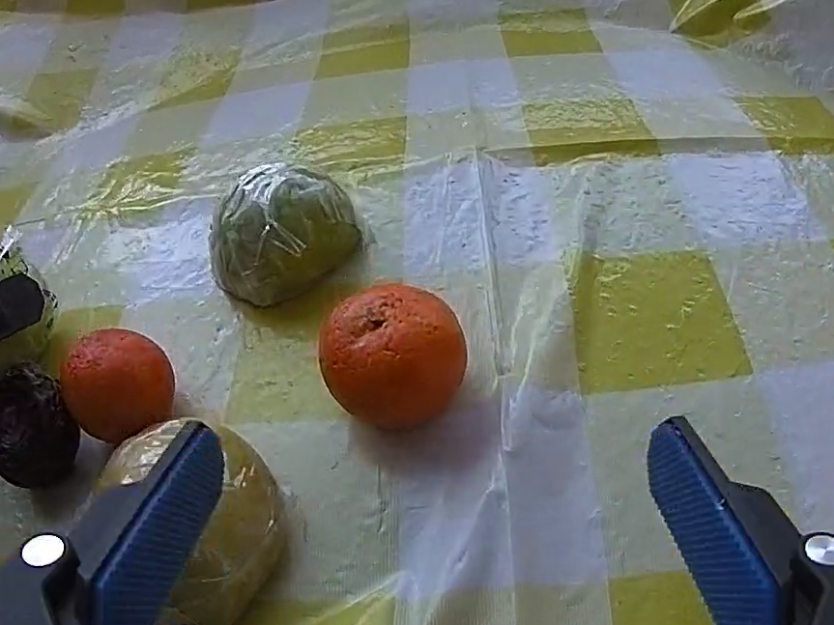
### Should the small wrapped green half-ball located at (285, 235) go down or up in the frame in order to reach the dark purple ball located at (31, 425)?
down

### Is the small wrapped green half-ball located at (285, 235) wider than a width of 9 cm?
no

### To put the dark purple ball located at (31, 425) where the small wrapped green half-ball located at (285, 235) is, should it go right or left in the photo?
right

